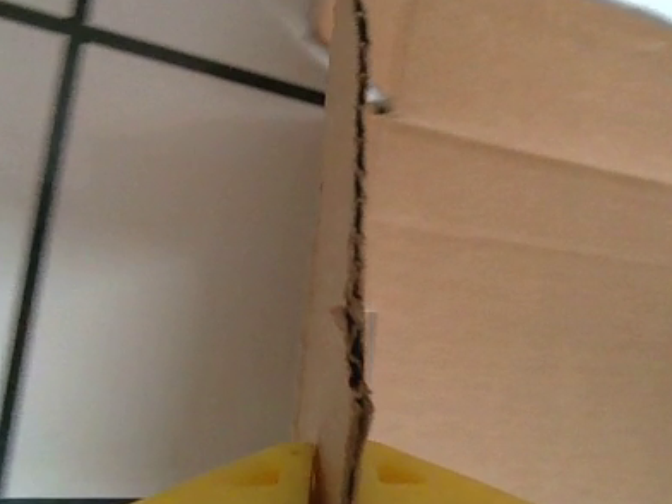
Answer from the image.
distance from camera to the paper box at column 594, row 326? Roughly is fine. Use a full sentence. Judging by eye, the paper box at column 594, row 326 is 21 cm from the camera.
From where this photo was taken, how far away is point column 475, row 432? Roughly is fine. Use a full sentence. The depth at point column 475, row 432 is 19 cm.
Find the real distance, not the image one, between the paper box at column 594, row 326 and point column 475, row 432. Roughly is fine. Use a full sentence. The segment joining the paper box at column 594, row 326 and point column 475, row 432 has a length of 5 cm.
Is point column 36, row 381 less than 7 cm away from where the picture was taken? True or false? False
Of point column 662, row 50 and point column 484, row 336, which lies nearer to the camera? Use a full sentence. Looking at point column 662, row 50 and point column 484, row 336, the camera sits closer to point column 484, row 336.
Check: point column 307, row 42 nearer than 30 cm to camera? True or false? True
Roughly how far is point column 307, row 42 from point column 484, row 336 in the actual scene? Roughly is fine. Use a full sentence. Point column 307, row 42 and point column 484, row 336 sit about 9 cm from each other.
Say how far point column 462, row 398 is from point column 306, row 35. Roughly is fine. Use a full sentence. The segment joining point column 462, row 398 and point column 306, row 35 has a length of 11 cm.
